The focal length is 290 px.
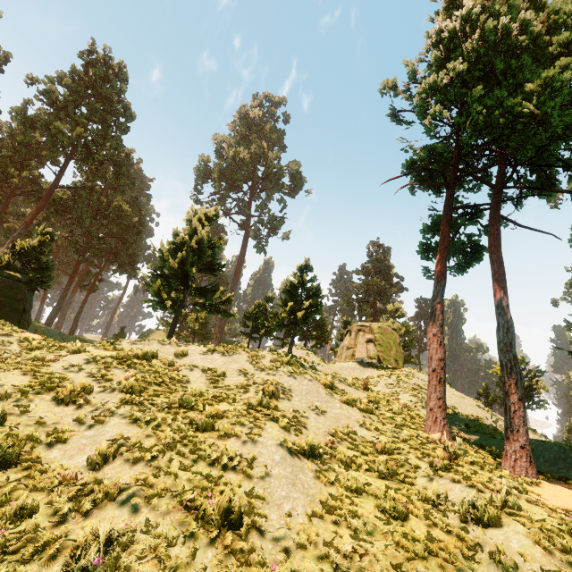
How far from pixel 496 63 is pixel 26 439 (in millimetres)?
20627

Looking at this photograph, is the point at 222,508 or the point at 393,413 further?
the point at 393,413

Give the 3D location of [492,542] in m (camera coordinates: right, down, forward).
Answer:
(3.78, 4.70, 5.25)

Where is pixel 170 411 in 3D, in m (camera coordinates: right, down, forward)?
(-3.27, 3.55, 8.09)

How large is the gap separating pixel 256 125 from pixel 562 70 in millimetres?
55591

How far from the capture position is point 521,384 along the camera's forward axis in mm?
9570

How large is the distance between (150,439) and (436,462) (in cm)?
745

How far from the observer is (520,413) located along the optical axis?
9281 mm

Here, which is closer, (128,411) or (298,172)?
(128,411)

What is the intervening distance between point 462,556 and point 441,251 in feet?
36.2

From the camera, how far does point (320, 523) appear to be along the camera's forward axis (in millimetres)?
5473

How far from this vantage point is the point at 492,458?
389 inches

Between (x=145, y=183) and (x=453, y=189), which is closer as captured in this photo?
(x=453, y=189)

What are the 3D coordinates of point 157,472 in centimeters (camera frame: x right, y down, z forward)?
(-247, 359, 550)

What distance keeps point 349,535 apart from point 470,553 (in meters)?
2.17

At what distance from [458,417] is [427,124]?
13.5 metres

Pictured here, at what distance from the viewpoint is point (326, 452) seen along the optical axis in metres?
7.96

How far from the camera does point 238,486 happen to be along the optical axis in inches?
225

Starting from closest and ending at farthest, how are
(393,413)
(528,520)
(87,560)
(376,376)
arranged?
(87,560)
(528,520)
(393,413)
(376,376)

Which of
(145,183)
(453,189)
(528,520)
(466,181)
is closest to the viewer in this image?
(528,520)

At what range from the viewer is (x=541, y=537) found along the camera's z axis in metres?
5.22

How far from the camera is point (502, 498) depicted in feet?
19.8

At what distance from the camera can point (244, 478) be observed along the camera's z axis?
5.98m
